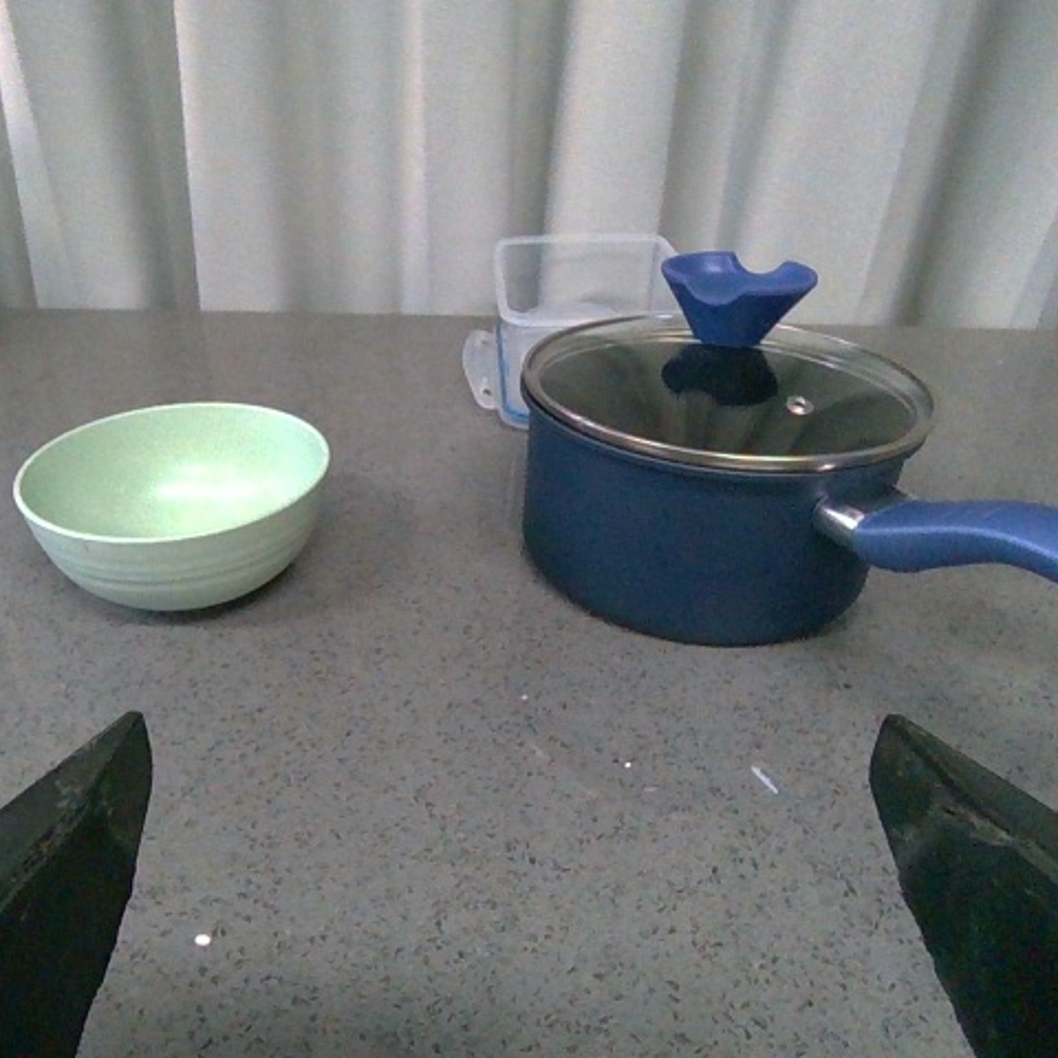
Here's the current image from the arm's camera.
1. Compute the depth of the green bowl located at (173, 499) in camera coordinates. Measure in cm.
44.0 centimetres
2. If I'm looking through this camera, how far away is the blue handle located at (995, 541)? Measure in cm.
27.0 centimetres
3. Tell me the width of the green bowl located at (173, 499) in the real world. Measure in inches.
4.8 inches
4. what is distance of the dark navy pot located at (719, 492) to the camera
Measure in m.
0.322 metres
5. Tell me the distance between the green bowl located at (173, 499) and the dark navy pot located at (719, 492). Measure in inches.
10.3 inches
